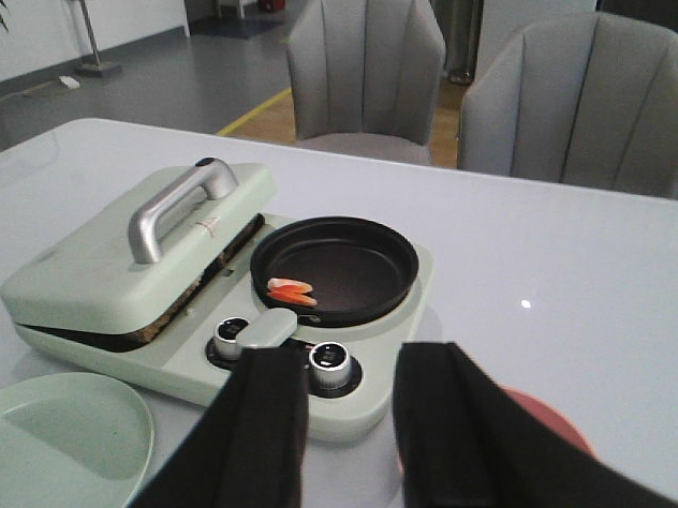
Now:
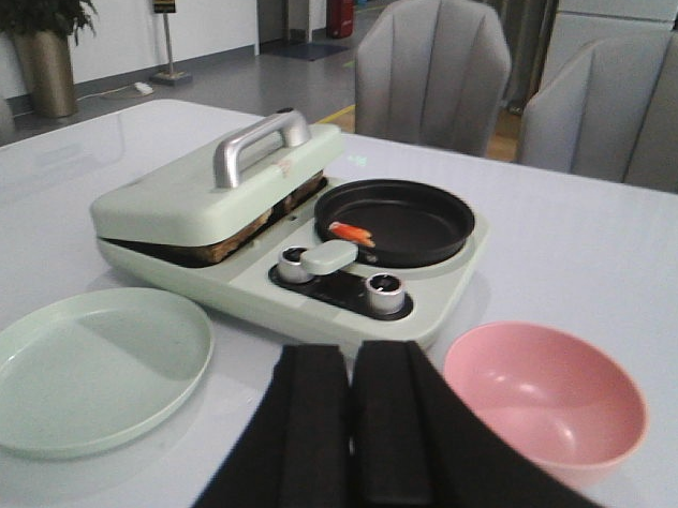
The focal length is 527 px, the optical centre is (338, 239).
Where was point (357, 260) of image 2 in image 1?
[299, 325]
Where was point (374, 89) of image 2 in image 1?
[311, 80]
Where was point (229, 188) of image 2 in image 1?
[149, 263]
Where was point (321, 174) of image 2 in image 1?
[255, 216]
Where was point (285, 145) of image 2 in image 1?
[210, 197]
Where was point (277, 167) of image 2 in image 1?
[202, 228]
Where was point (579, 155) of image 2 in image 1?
[520, 144]
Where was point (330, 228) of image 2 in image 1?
[269, 286]
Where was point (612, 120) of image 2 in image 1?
[547, 104]
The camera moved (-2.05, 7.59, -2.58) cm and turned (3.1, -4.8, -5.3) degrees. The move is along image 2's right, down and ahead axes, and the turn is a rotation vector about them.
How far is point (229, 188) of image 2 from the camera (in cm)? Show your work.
Match in image 1: (149, 263)
Lens distortion: small
With the camera's turn undone = (149, 263) rotated by (-3.1, 4.8, 5.3) degrees = (194, 275)
Disparity in y = 275 - 188 = 87 px
Pixels from centre = 275 - 239 = 36 px
Depth = (focal length * move down - pixels from centre * move ahead) / disparity = (527 * 7.59 - 36 * (-2.58)) / 87 = (3999.93 - (-92.88)) / 87 = 4092.81 / 87 = 47.0 cm
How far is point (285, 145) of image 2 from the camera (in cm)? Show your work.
Match in image 1: (210, 197)
Lens distortion: small
With the camera's turn undone = (210, 197) rotated by (-3.1, 4.8, 5.3) degrees = (259, 217)
Disparity in y = 217 - 145 = 72 px
Pixels from centre = 217 - 239 = -22 px
Depth = (focal length * move down - pixels from centre * move ahead) / disparity = (527 * 7.59 - (-22) * (-2.58)) / 72 = (3999.93 - 56.76) / 72 = 3943.17 / 72 = 54.8 cm
